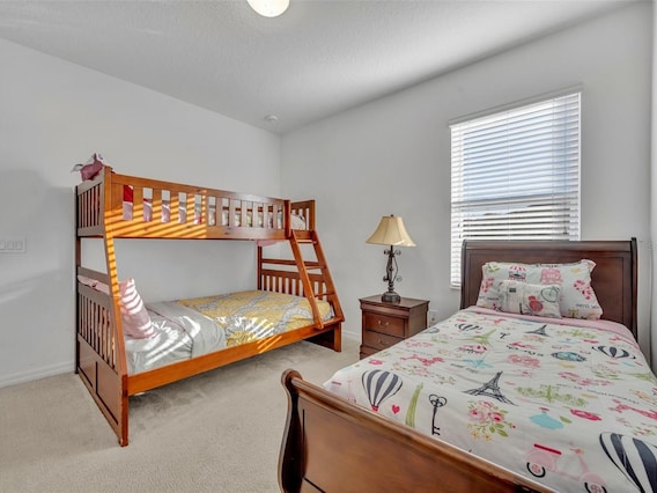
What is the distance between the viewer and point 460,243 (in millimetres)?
3035

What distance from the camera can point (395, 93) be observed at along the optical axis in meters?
3.48

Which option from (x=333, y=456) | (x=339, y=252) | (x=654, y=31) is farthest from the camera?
(x=339, y=252)

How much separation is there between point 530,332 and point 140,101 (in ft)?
12.8

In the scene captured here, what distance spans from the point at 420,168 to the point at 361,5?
61.3 inches

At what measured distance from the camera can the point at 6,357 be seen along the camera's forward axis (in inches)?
98.3

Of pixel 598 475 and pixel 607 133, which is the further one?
pixel 607 133

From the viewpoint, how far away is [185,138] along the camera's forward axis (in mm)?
3612

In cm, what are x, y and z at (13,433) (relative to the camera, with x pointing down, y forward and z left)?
(113, 188, 191)

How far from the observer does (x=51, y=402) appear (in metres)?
2.24

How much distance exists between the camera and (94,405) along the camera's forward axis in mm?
2216

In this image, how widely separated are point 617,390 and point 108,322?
2614mm

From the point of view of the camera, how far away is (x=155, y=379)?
6.67 feet

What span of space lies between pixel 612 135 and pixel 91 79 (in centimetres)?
432

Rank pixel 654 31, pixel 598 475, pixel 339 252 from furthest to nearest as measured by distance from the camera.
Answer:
pixel 339 252 > pixel 654 31 > pixel 598 475

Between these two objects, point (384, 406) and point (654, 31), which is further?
point (654, 31)

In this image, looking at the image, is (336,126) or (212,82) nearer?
(212,82)

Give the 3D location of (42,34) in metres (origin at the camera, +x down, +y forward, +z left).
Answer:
(-1.65, 2.42, 2.22)

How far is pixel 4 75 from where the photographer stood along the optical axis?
2481 millimetres

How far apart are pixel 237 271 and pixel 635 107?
3.99 m

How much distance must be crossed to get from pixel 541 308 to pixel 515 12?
6.70ft

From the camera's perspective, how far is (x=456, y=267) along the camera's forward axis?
3054mm

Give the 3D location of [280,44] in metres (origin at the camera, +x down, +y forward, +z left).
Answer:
(-1.64, 2.59, 0.39)
